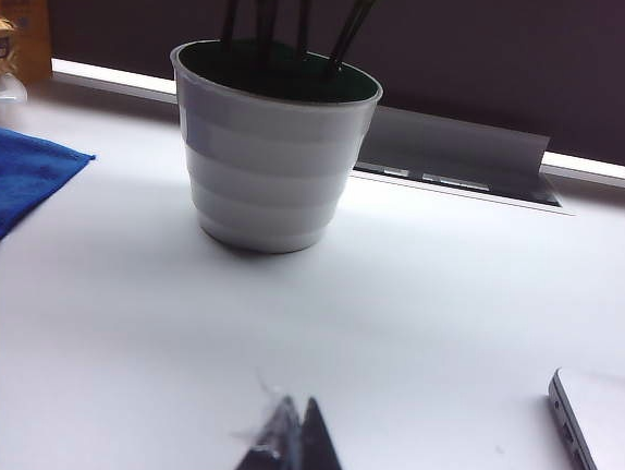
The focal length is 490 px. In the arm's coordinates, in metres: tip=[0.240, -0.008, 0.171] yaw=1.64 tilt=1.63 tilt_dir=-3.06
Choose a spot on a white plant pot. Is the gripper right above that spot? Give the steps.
White plant pot: at (269, 160)
Going straight down, the gripper lands: below the picture
Gap right in the picture ≈ -0.039 m
Gap up in the picture ≈ 0.255 m
Picture right, in the arm's axes = (cos(yaw), sin(yaw)) = (cos(1.64), sin(1.64)) = (-0.069, 0.998)
Picture up, in the arm's axes = (-sin(yaw), cos(yaw)) = (-0.998, -0.069)
Move = gap right × picture right + gap up × picture up = -0.039 × (-0.069, 0.998) + 0.255 × (-0.998, -0.069) = (-0.252, -0.057) m
New position = tip + move = (0.240, -0.008) + (-0.252, -0.057) = (-0.012, -0.065) m
Length of the move = √((-0.252)² + (-0.057)²) = 0.258 m
Lined up (within 0.02 m)? 0.258 ≥ 0.02, so no
